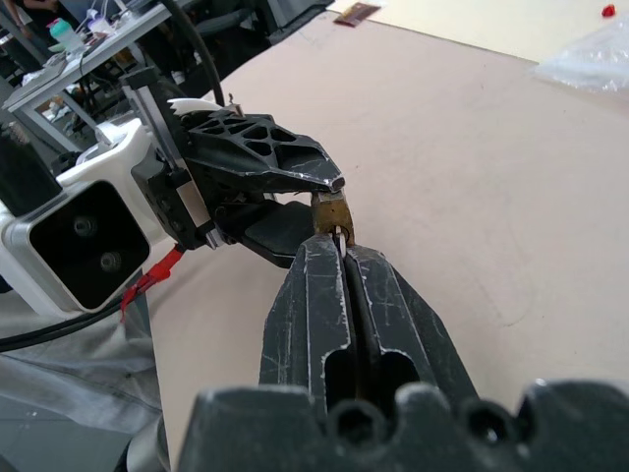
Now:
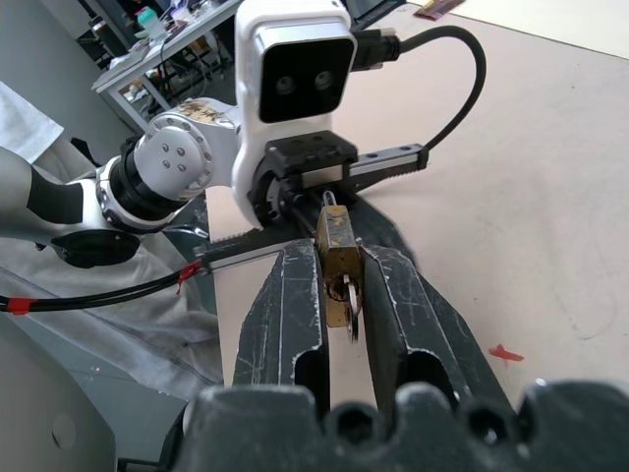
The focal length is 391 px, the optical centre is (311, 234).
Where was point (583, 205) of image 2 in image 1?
[499, 197]
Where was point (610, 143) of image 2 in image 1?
[517, 137]
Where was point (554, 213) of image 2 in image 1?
[474, 207]
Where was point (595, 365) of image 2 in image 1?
[520, 350]
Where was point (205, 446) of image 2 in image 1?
on the gripper
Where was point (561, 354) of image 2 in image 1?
[490, 343]
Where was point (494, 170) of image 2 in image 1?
[417, 169]
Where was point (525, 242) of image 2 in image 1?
[450, 237]
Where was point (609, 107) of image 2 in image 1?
[514, 104]
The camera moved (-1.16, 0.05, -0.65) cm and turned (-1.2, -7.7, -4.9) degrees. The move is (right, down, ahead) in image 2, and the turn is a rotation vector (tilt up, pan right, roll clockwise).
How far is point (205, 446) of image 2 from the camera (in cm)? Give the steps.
Same point in image 1: it moves with the camera, so can't triangulate
Estimated depth ≈ 4.6 cm
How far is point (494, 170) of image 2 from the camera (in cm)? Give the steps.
Same point in image 1: (417, 169)
Lens distortion: small
Without the rotation = (417, 169) rotated by (1.2, 7.7, 4.9) degrees = (482, 169)
Parallax in x = 482 - 494 = -12 px
Pixels from centre = 482 - 311 = 171 px
Depth = (focal length · move right - pixels from centre · move ahead) / parallax = (391 · (-1.16) - 171 · (-0.65)) / (-12) = (-453.56 - (-111.15)) / (-12) = -342.41 / (-12) = 28.5 cm
